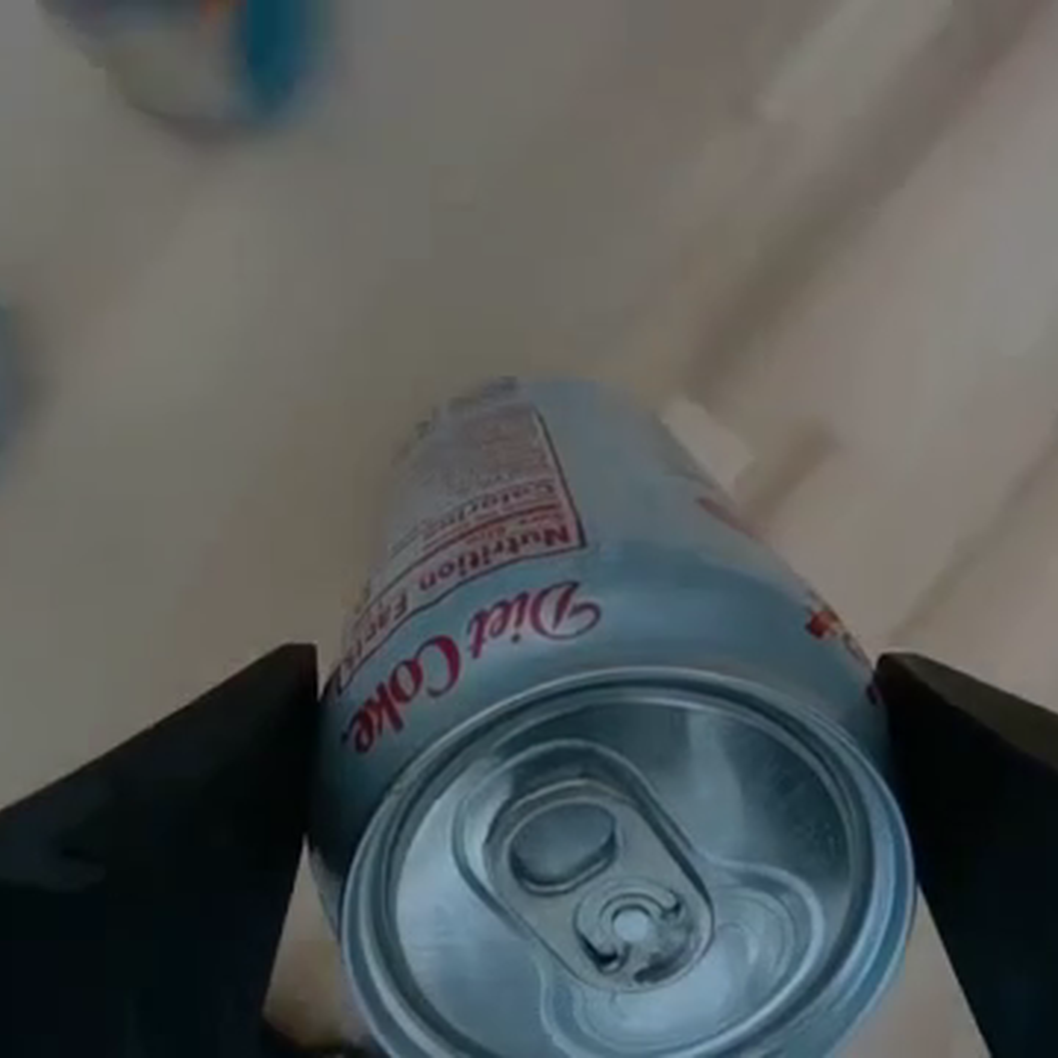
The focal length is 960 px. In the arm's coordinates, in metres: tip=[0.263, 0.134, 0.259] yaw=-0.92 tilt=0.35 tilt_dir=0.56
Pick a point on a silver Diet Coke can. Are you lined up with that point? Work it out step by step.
Silver Diet Coke can: at (618, 868)
Going straight down, the gripper lands at: (623, 704)
Offset right in the image ~ -0.002 m
Offset up in the image ~ -0.013 m
Image right, in the arm's axes = (cos(yaw), sin(yaw)) = (cos(-0.92), sin(-0.92)) = (0.606, -0.796)
Image up, in the arm's axes = (-sin(yaw), cos(yaw)) = (0.796, 0.606)
Move = offset right * image right + offset up * image up = -0.002 * (0.606, -0.796) + (-0.013) * (0.796, 0.606) = (-0.012, -0.006) m
Target = tip + move = (0.263, 0.134) + (-0.012, -0.006) = (0.251, 0.128) m
Distance to move = sqrt((-0.012)**2 + (-0.006)**2) = 0.013 m
Lined up (within 0.02 m)? 0.013 < 0.02, so yes
